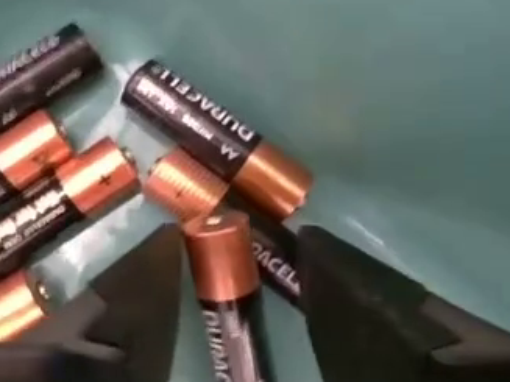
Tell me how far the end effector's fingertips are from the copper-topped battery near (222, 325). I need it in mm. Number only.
16
